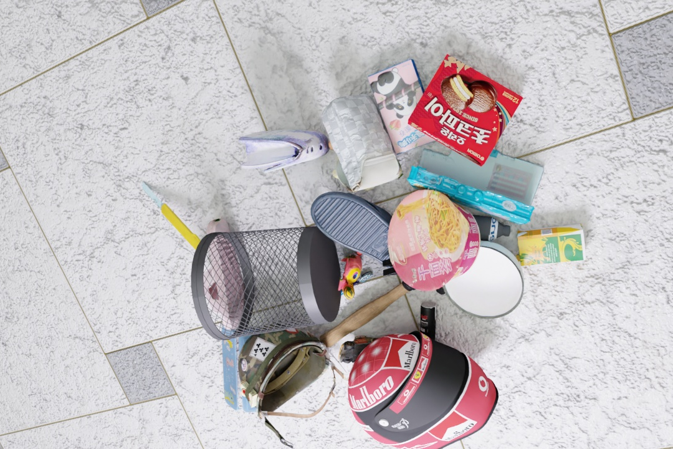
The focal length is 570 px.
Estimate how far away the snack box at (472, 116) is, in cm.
100.3
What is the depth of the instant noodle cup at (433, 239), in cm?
102.7
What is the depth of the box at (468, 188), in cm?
103.9
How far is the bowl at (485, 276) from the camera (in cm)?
108.1
